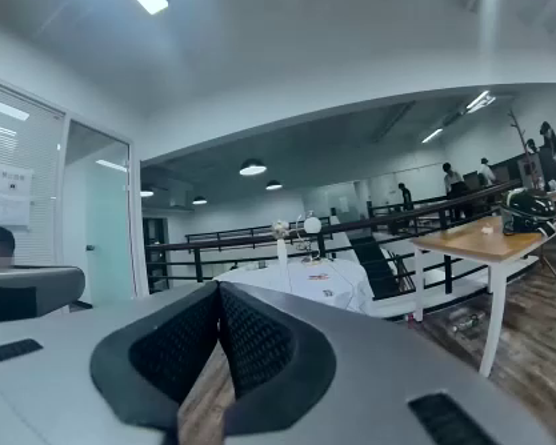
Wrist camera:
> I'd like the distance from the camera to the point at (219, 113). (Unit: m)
2.029
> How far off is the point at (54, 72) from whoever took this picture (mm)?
816
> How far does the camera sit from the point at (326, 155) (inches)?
229.3
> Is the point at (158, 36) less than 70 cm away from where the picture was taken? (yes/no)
No
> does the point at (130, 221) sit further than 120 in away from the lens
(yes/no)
No
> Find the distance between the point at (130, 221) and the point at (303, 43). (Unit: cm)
299.2
